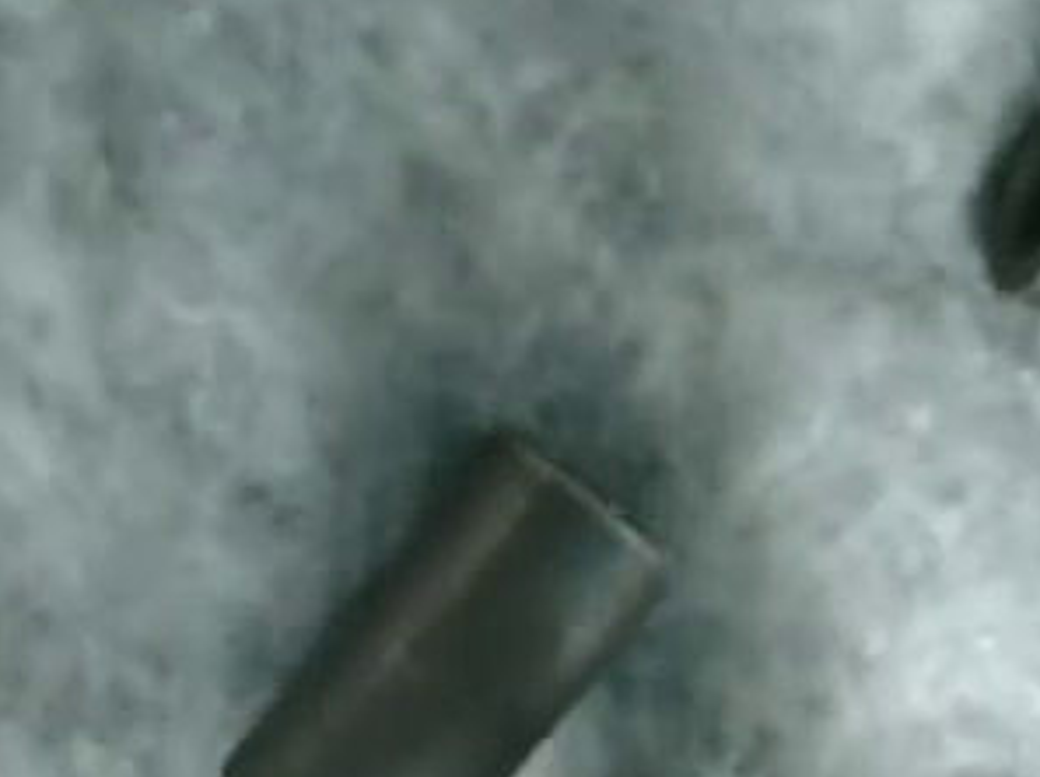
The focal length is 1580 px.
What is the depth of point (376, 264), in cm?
11.8
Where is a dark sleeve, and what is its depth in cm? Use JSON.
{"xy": [453, 670], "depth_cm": 11.5}
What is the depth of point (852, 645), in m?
0.125
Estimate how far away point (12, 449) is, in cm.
11.9
